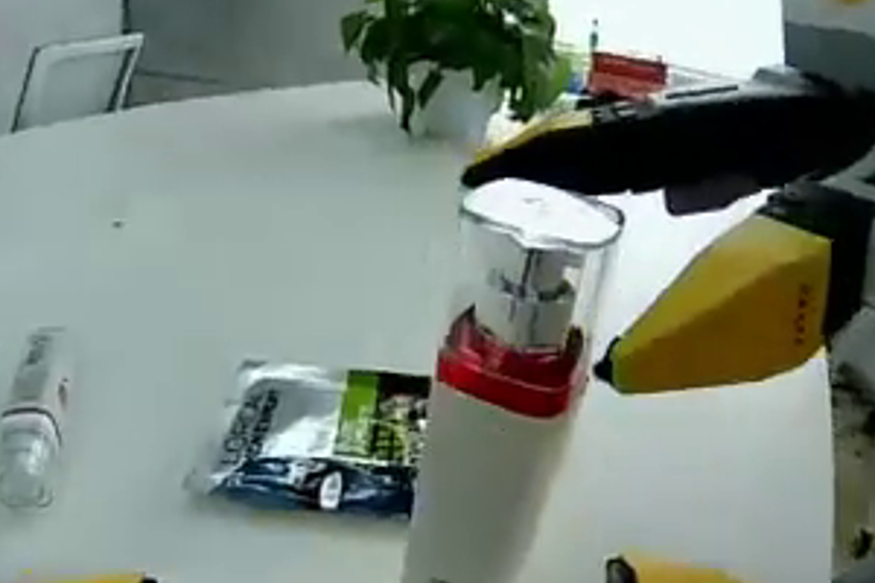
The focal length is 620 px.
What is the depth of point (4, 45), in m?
2.183
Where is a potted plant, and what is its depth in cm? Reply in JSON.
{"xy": [453, 33], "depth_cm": 88.0}
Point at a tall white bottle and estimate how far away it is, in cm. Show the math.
Position in the image: (488, 435)
Opposite edges: (429, 395), (576, 418)
Size in the image = sqrt((576 - 429)**2 + (418 - 395)**2) = 149 px
Physical size ~ 3.9 cm
Depth = focal length * physical size / size in the image = 620 * 3.9 / 149 = 16.2 cm
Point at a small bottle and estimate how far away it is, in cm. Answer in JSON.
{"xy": [30, 415], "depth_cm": 26.0}
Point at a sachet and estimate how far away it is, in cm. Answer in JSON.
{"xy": [316, 435], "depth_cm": 30.5}
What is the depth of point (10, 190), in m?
0.641
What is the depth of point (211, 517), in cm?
25.5
